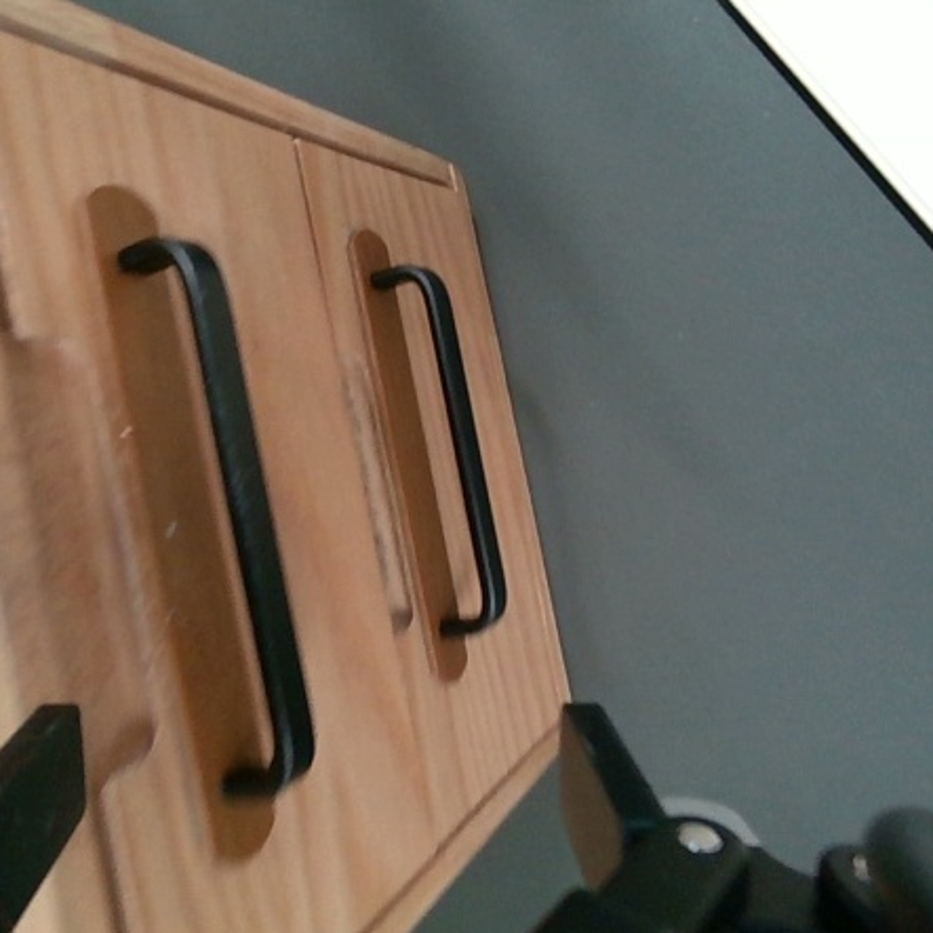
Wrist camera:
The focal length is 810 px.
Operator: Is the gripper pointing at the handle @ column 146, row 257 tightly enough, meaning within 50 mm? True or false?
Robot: false
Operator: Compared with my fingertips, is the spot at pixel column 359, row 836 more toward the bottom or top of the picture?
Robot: bottom
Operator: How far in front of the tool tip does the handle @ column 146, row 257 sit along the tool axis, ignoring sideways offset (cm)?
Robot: approx. 8.8 cm
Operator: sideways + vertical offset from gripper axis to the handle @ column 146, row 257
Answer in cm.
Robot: left by 5.3 cm; up by 9.4 cm
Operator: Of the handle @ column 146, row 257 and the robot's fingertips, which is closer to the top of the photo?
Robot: the handle @ column 146, row 257
